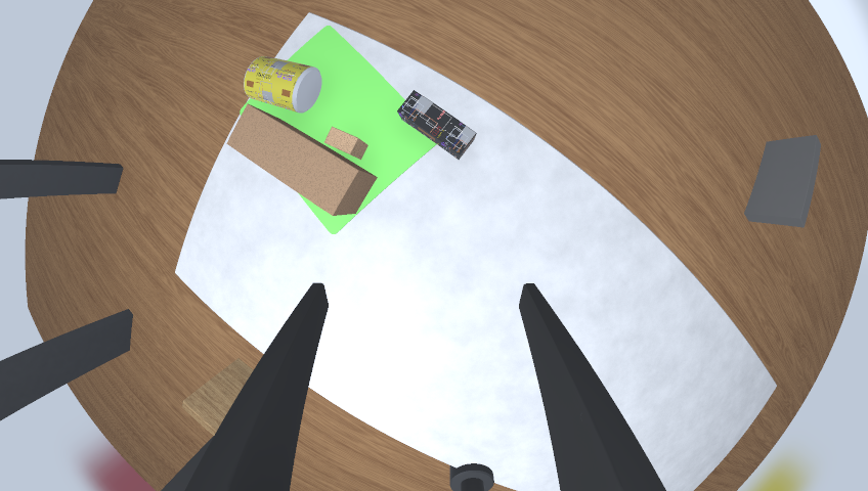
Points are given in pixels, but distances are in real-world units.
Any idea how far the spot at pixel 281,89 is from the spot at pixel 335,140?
Roughly 11.8 centimeters
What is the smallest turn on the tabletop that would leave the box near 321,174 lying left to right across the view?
Roughly 32°
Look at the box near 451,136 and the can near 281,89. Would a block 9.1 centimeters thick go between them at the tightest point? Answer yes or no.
Yes
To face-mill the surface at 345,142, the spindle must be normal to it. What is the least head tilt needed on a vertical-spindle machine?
Roughly 0°
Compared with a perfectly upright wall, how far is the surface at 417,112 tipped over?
Roughly 90°
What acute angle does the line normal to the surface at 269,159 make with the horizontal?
Roughly 90°
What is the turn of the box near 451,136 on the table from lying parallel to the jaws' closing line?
Roughly 36°
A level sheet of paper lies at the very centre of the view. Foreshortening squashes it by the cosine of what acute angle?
Roughly 8°
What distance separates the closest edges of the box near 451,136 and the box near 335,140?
Roughly 6.3 centimeters
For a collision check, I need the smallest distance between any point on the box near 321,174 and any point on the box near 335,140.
Roughly 0.5 centimeters
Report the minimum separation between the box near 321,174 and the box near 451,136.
Roughly 9.1 centimeters
